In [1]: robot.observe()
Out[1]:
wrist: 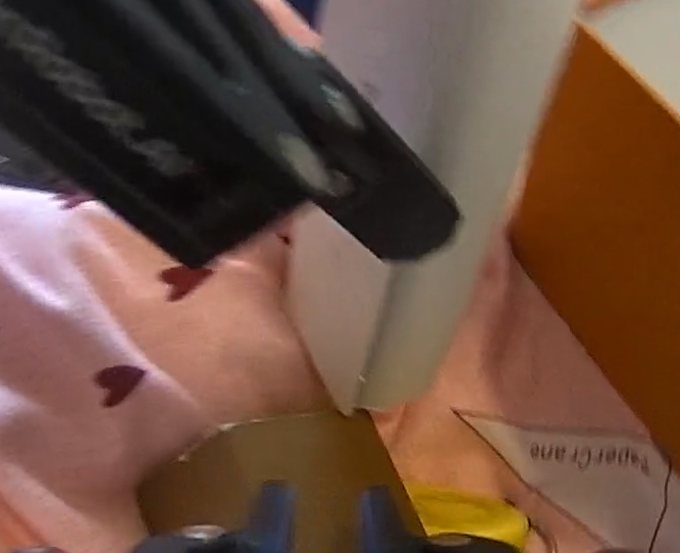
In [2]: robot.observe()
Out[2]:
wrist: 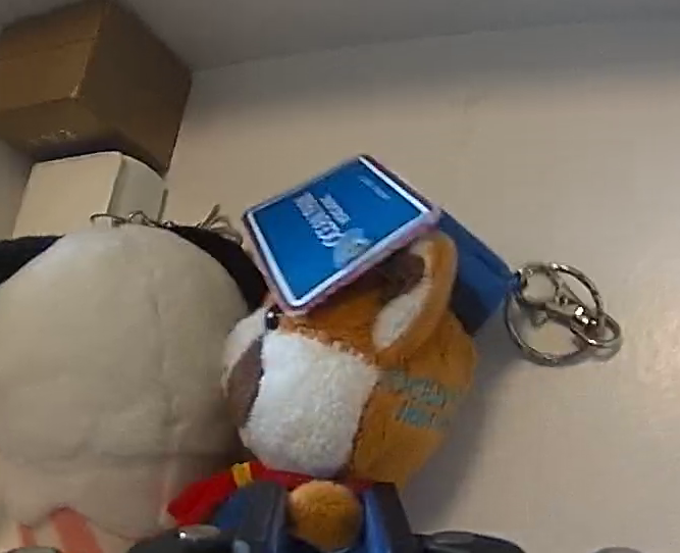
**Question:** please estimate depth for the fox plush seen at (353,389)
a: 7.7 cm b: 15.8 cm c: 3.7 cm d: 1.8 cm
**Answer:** b

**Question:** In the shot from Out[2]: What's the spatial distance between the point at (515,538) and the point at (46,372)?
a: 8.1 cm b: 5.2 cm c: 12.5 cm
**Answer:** c

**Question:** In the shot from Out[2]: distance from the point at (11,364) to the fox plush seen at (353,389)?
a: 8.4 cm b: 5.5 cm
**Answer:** a

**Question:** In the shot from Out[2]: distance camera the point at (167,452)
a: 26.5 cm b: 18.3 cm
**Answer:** b

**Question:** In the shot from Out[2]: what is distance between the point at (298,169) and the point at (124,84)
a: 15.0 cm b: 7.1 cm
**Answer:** b

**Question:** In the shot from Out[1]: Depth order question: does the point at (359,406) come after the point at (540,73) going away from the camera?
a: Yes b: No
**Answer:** a

